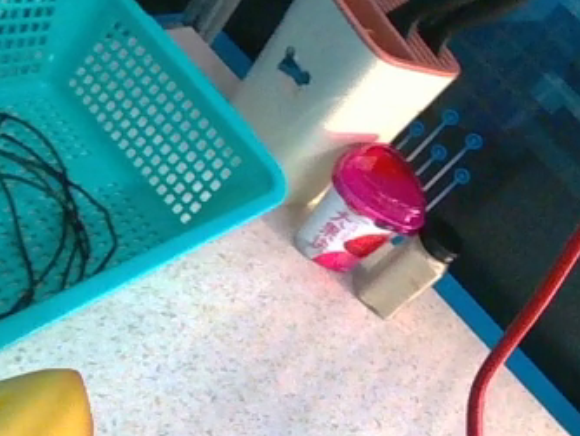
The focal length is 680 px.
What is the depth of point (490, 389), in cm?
68.2
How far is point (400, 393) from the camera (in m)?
0.602
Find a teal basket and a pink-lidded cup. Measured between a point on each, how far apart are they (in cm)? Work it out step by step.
Teal basket: at (49, 46), depth ≈ 56.7 cm
Pink-lidded cup: at (372, 205), depth ≈ 58.7 cm
Offset in the image plane ≈ 30.5 cm
Depth offset = 58.7 - 56.7 = 2.0 cm
Straight-line distance = √(offset in the image plane² + depth offset²) = √(30.5² + 2.0²) = 30.6 cm
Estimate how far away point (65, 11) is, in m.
0.555
